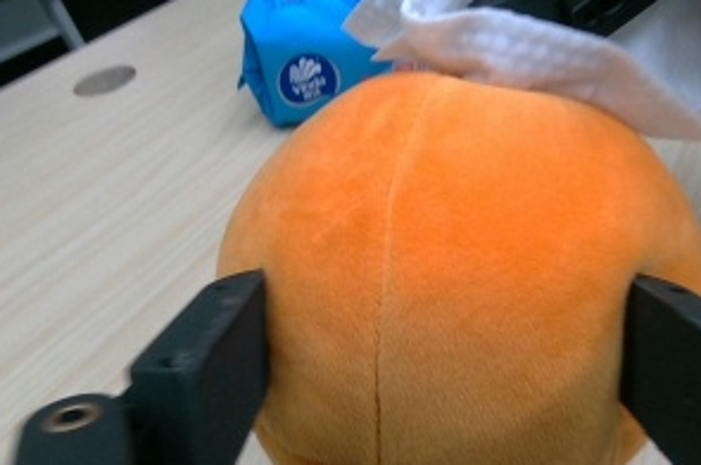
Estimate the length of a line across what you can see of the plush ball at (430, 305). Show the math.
Actual span ~ 7.6 cm
Edges: (228, 225), (617, 380)
Span in pixels = sqrt((617 - 228)**2 + (380 - 225)**2) = 419 px
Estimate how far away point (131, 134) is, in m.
0.344
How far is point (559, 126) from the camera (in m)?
0.103
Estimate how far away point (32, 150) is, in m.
0.347
